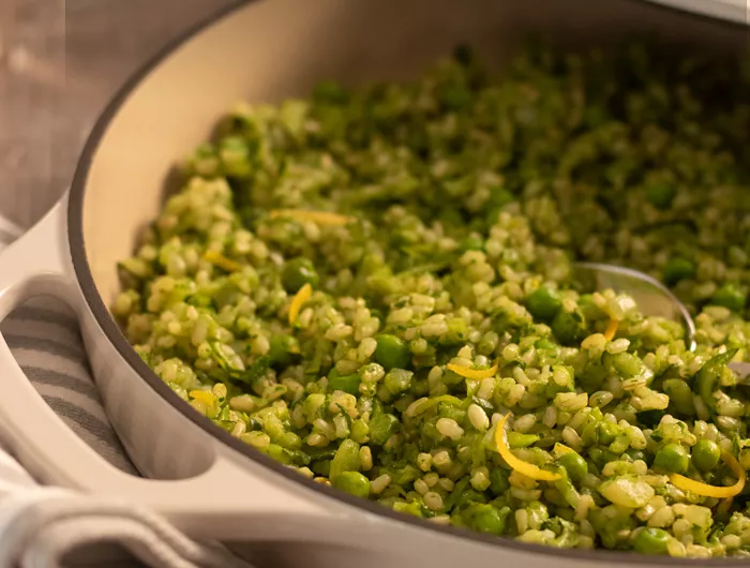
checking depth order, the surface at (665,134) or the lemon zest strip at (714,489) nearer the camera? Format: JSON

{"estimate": "lemon zest strip at (714,489)"}

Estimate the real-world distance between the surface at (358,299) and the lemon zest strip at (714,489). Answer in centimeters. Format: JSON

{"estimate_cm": 12.4}

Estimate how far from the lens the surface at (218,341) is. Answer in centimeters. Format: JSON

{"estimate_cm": 38.5}

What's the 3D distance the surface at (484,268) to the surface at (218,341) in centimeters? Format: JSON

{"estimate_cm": 8.5}

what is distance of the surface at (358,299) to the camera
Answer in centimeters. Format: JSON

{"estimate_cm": 40.4}

